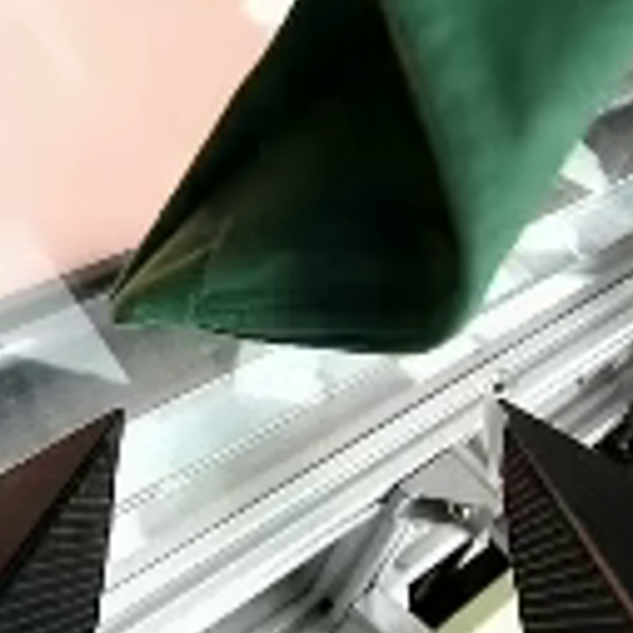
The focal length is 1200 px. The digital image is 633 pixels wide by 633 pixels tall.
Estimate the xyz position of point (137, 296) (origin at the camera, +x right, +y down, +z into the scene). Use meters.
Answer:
(-0.032, -0.004, 0.211)

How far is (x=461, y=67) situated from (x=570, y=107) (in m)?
0.020

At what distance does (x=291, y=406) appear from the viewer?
36.2 centimetres

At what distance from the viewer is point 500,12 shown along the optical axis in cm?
16.6

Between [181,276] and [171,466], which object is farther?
[171,466]

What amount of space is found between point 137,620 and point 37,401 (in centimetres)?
12.1

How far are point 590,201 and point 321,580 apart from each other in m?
0.202

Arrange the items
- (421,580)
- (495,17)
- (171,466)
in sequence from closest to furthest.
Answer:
(495,17) → (171,466) → (421,580)

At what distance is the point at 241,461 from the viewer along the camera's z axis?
37.0 cm

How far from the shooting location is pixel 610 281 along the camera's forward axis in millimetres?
522

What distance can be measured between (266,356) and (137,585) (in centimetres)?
9.5

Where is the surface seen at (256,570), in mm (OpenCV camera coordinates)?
(-20, 85, 402)

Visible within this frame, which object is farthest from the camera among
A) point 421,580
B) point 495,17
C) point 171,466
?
point 421,580

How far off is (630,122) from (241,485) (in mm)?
194

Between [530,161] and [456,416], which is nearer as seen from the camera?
[530,161]

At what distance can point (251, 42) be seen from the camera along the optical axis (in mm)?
284

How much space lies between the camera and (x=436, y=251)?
0.190 m

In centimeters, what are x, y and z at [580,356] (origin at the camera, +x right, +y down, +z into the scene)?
(11.0, 1.7, 50.2)

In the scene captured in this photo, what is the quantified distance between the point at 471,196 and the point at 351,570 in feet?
1.123

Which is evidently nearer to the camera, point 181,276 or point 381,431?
point 181,276

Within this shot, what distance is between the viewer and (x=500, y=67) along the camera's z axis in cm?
16.8

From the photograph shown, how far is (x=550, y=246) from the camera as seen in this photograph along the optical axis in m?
0.419

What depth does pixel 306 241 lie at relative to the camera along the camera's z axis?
19.9cm
